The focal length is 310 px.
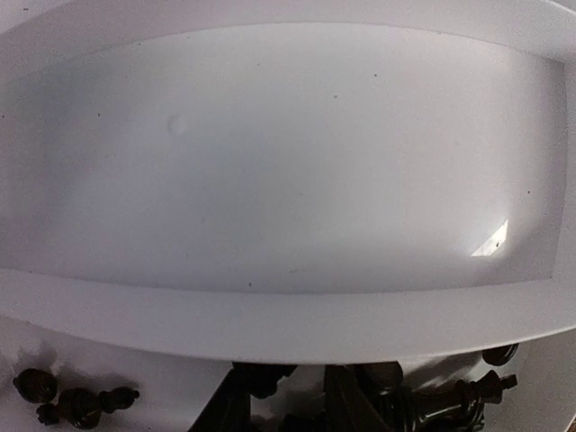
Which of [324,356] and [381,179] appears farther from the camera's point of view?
[381,179]

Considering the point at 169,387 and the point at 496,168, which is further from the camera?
the point at 169,387

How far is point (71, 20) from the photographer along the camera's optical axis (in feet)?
0.248

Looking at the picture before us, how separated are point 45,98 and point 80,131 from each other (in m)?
0.023

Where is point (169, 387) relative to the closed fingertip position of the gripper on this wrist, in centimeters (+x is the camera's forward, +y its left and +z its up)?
(0.9, 4.5, -1.2)

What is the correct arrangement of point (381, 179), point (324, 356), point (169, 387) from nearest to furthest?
point (324, 356)
point (381, 179)
point (169, 387)

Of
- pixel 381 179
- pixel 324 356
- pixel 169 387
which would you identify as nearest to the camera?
pixel 324 356

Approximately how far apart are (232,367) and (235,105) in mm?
84

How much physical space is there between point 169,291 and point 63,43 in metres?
0.095

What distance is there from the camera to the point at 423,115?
0.077 meters

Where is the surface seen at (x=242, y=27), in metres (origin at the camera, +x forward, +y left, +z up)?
(0.075, 0.011, 0.053)

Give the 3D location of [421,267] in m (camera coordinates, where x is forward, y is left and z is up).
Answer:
(0.085, -0.042, -0.015)

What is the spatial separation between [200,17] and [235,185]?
2.01 inches

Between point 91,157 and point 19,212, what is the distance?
4.6cm

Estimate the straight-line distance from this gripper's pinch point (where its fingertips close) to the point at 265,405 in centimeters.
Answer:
1.8

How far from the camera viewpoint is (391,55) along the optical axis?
74mm

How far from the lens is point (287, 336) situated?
0.232ft

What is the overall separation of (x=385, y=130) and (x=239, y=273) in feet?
0.190

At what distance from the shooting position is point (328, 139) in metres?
0.080

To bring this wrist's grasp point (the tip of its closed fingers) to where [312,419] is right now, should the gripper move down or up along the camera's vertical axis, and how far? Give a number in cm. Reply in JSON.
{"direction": "down", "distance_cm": 2.0}

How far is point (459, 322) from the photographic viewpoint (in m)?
0.069

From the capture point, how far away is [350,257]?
8.6cm

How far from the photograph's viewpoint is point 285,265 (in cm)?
8.8

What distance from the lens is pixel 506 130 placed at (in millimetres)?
75

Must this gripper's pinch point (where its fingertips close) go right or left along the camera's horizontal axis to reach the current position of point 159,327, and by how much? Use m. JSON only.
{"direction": "left", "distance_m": 0.034}

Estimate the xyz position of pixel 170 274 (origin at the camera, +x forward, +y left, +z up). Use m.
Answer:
(0.091, 0.034, -0.018)
